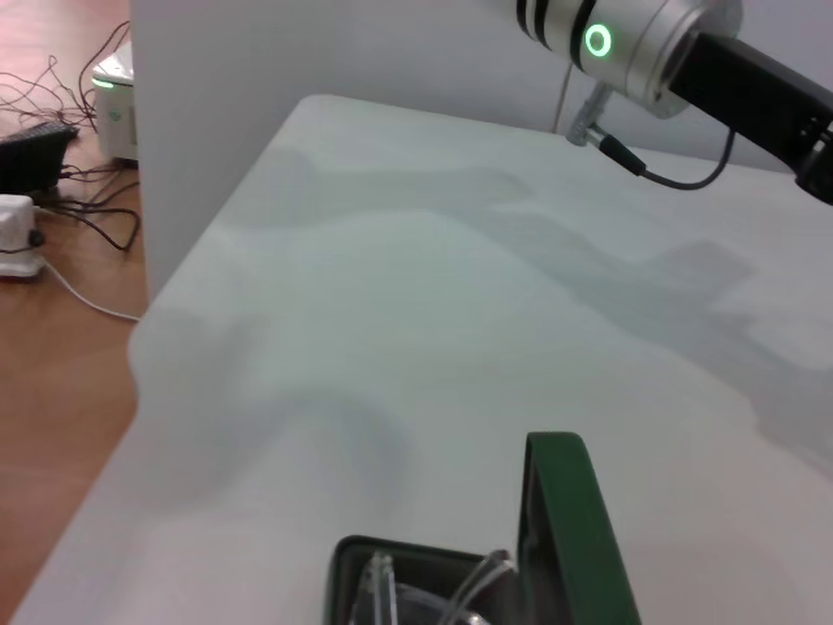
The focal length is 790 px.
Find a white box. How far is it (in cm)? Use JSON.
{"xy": [16, 237], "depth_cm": 146.3}
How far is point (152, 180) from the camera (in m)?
0.773
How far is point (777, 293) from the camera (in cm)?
50.5
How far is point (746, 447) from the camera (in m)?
0.380
